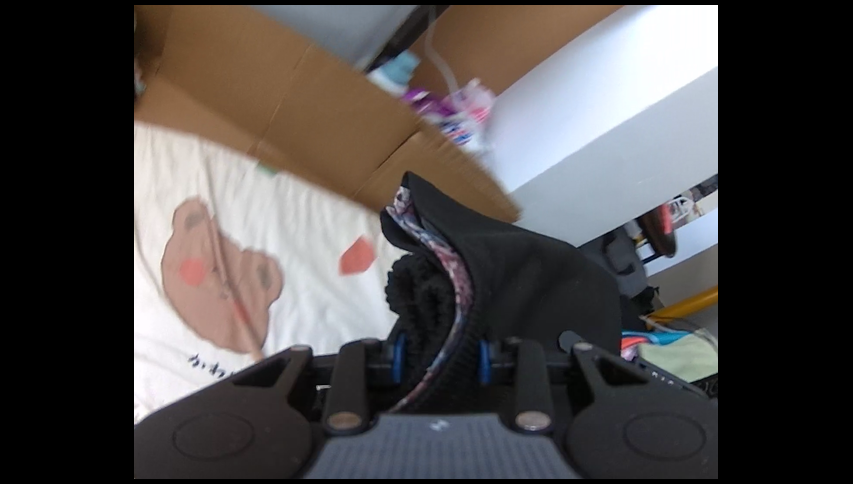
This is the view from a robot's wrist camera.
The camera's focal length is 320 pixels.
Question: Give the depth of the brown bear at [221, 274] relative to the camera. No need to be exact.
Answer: About 15 in

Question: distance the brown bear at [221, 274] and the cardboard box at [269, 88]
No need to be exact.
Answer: About 12 in

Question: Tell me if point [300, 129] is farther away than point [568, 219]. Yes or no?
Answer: No

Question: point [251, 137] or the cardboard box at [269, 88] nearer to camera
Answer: The cardboard box at [269, 88]

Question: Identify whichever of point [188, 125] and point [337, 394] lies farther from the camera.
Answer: Point [188, 125]

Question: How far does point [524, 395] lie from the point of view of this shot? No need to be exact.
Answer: About 3 in

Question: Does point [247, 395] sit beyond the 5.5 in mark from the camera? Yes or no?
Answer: No

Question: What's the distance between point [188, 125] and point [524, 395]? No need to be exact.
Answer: About 25 in

